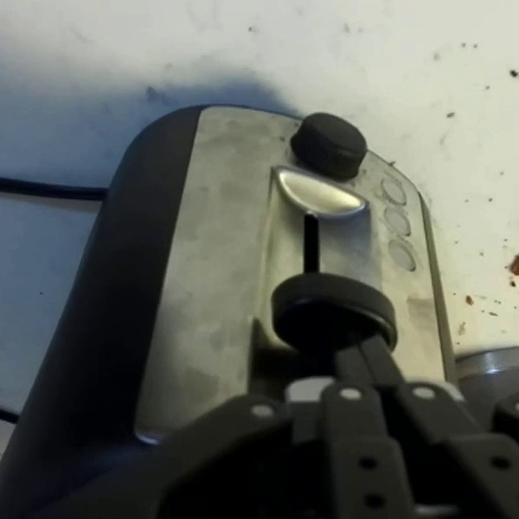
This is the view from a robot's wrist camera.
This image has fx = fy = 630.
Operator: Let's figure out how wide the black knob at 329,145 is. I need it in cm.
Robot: 2.7
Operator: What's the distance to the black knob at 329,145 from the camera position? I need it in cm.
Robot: 23.4
